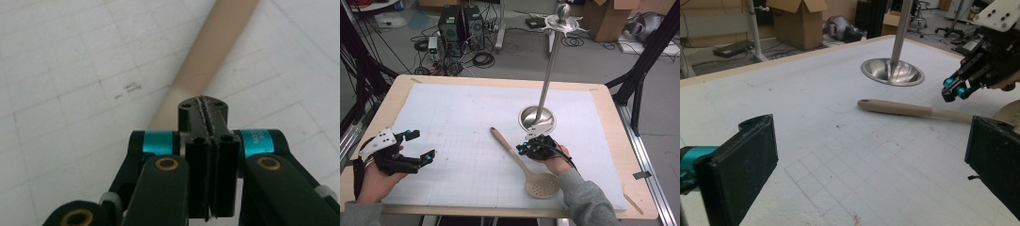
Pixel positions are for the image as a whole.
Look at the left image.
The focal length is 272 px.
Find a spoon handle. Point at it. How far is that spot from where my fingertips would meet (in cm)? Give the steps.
Where the fingertips would meet: pixel (193, 131), depth ≈ 11.2 cm
Spoon handle: pixel (214, 43), depth ≈ 16.0 cm
Ahead = object depth − fingertip depth = 16.0 − 11.2 = 4.8 cm
Right of the fingertips ≈ 1.6 cm
Down from the fingertips ≈ -4.9 cm
Straight-line distance = √(ahead² + right² + down²) = √(4.8² + 1.6² + (-4.9)²) = 7.0 cm
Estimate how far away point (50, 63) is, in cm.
15.8
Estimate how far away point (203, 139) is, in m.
0.074
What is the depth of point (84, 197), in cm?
12.3
